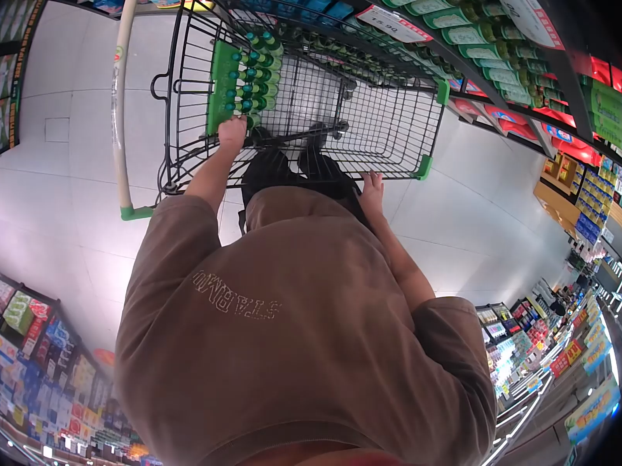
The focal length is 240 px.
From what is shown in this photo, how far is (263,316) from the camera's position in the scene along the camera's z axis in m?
0.232

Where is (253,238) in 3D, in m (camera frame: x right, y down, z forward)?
(-0.080, 0.007, 0.330)

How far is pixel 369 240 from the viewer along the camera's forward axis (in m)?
0.450

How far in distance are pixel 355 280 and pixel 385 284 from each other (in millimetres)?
61

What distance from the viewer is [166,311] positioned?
182 millimetres

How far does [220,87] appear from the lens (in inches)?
20.09

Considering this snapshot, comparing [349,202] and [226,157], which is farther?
[349,202]

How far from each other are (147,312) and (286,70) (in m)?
0.858

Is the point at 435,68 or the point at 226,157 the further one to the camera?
the point at 435,68

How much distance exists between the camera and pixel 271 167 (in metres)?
1.148

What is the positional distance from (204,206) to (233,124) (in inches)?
12.06

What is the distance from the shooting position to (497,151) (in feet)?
4.728

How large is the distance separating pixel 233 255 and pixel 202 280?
67mm

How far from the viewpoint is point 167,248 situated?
0.246 metres

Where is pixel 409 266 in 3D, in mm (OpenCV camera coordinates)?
(201, 69, 456)

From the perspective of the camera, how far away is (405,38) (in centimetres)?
35.7

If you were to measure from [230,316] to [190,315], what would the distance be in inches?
1.63

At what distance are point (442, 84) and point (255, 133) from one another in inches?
25.11

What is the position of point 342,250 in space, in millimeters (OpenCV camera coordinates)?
(52, 29, 394)

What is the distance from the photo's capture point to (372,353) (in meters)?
0.231
